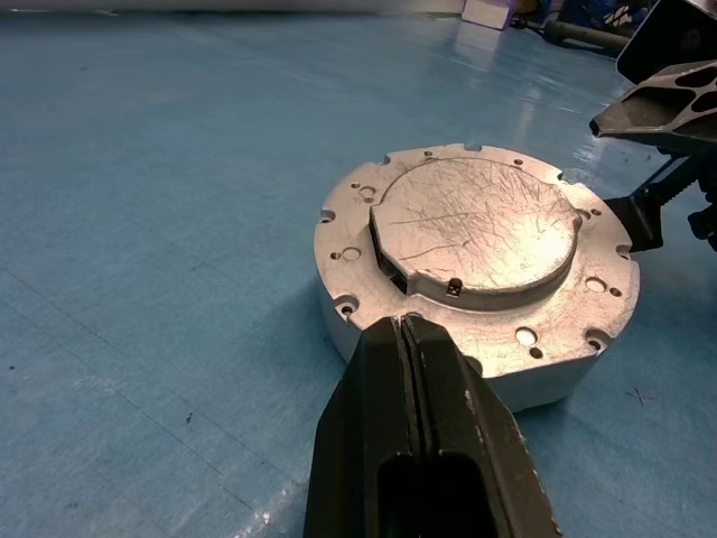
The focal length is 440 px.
> How much farther than the lid at (482, 224) is the point at (334, 75) from the camera?
(A) 267 mm
(B) 182 mm
(C) 390 mm
(A) 267 mm
> The point at (443, 216) is how far from the camera?
(A) 129 mm
(B) 83 mm
(A) 129 mm
> Report the depth value at the point at (170, 220).
(A) 542 mm
(B) 179 mm
(C) 311 mm
(D) 945 mm
(B) 179 mm
> Give the depth of the point at (618, 488) relative to the camera.
(A) 40 mm
(B) 69 mm
(C) 118 mm
(C) 118 mm
> Find the distance between the point at (263, 62) and the camera.
(A) 261 mm
(B) 583 mm
(C) 390 mm
(C) 390 mm
> From where this photo was taken, how far away is the point at (588, 483)?
(A) 488 mm
(B) 57 mm
(C) 117 mm
(D) 239 mm
(C) 117 mm
> How far is the point at (183, 191) from where the picture was taken?
(A) 295 mm
(B) 198 mm
(B) 198 mm
